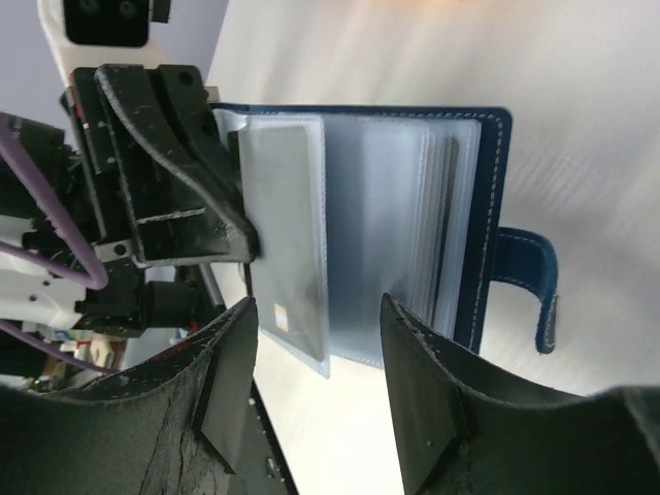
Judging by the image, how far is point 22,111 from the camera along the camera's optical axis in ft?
1.96

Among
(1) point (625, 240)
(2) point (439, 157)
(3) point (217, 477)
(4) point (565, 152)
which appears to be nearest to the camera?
(3) point (217, 477)

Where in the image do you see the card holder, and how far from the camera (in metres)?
(487,197), 0.124 metres

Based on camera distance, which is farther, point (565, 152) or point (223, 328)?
point (565, 152)

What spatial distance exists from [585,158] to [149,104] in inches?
7.99

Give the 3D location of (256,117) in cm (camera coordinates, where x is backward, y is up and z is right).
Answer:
(-15.2, 5.0, -2.8)

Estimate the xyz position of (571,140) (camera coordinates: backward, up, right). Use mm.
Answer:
(-180, 50, 109)

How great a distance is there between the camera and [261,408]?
39.1cm

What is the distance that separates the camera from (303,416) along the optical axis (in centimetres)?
33.2

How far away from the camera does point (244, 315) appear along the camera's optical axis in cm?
12.4

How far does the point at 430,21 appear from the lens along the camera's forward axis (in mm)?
257

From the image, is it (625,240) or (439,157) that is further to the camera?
(625,240)

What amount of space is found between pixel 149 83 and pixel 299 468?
0.985 ft

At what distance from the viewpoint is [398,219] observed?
0.421ft

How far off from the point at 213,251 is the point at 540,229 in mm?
152

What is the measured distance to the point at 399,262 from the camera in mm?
132

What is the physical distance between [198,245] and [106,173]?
0.211 feet

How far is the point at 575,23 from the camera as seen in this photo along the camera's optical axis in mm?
184
